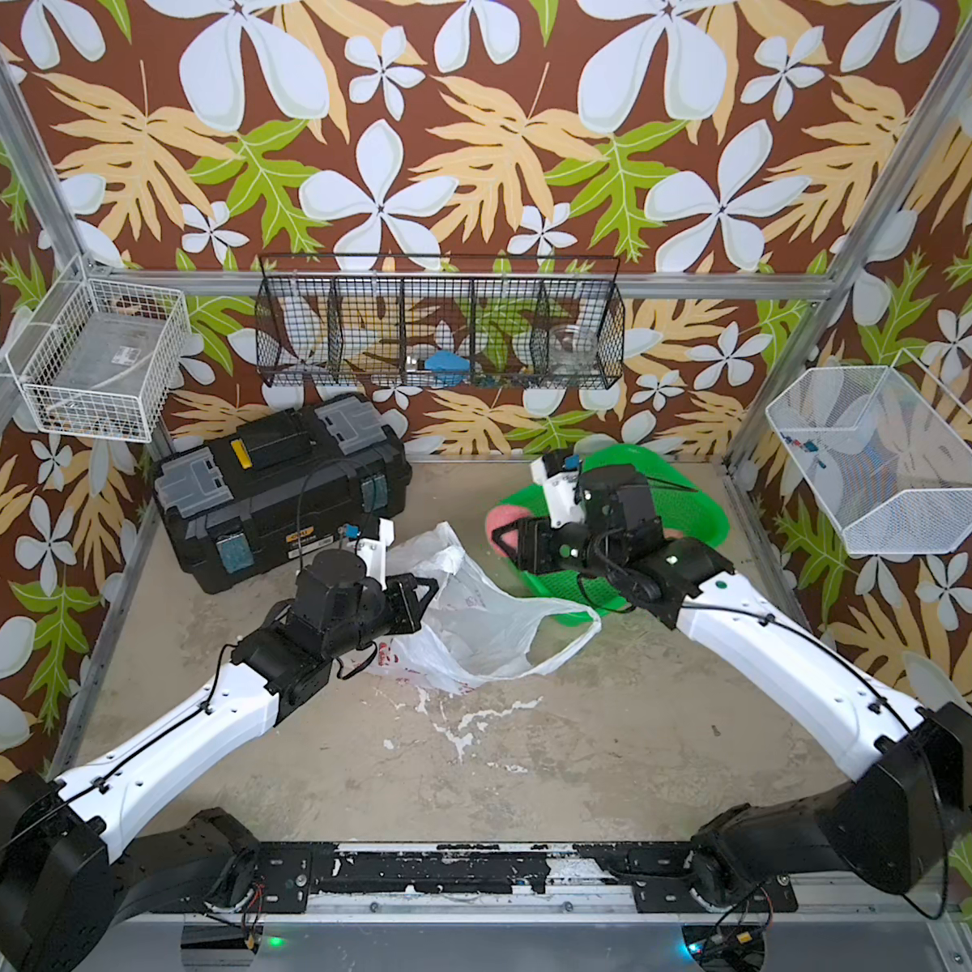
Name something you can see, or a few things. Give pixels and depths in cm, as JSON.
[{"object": "blue object in rear basket", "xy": [448, 367], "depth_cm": 96.1}, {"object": "black wire basket", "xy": [351, 321], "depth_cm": 99.9}, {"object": "black base rail", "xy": [654, 878], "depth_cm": 75.7}, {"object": "black tool case", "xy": [235, 509], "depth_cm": 92.0}]
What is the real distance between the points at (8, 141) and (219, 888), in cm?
96.0
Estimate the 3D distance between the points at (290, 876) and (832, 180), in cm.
121.1
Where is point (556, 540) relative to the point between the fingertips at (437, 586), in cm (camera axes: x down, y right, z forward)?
-6.3, 13.7, -8.4
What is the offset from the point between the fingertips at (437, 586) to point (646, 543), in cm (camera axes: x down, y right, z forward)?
-6.3, 21.0, -16.8
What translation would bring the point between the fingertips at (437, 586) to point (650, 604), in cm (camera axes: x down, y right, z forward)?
-0.7, 19.6, -21.4
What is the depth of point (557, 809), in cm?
81.3
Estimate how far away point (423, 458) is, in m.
1.262
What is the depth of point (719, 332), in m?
1.041
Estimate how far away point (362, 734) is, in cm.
88.1
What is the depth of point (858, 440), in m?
0.906
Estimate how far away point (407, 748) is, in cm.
86.6
